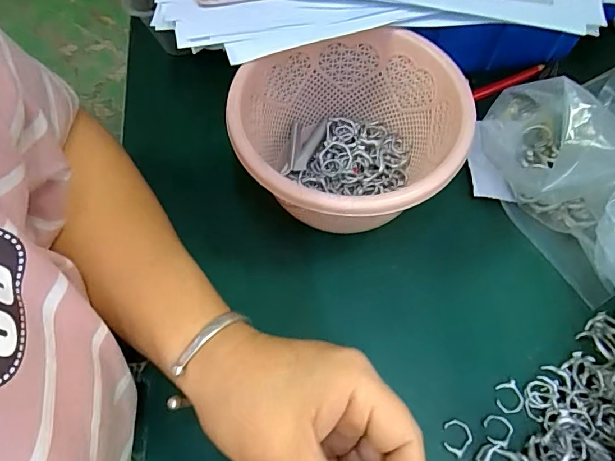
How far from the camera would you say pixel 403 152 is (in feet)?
1.151

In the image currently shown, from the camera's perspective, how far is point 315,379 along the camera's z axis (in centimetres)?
19.0

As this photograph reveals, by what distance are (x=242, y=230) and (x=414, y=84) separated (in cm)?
16.6

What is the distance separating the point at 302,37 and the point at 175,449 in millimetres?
267

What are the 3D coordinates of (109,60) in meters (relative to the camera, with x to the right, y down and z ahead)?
(-0.658, -0.564, 1.488)

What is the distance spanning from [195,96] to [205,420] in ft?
1.029

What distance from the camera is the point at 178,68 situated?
1.394 feet

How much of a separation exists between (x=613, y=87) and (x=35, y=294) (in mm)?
427

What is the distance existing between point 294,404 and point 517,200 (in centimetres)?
24.4

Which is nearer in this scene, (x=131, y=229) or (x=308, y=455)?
(x=308, y=455)

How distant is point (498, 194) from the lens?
0.338m

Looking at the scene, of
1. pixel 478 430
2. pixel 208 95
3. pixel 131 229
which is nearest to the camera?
pixel 131 229

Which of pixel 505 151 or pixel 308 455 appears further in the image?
pixel 505 151

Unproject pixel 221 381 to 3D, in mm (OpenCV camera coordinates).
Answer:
(-37, 66, 195)

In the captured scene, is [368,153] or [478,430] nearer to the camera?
[478,430]

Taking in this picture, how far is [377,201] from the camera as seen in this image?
243 mm

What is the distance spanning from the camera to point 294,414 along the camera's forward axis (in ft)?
0.607

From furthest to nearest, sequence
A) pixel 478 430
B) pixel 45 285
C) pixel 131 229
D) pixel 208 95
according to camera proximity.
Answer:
pixel 208 95 > pixel 478 430 > pixel 131 229 > pixel 45 285

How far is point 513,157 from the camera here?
0.334m

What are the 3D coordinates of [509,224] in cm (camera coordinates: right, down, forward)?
(15.2, -0.4, 33.6)

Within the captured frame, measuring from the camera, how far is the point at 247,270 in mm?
336

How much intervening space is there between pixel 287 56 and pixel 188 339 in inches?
8.00

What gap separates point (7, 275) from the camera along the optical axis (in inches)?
6.53
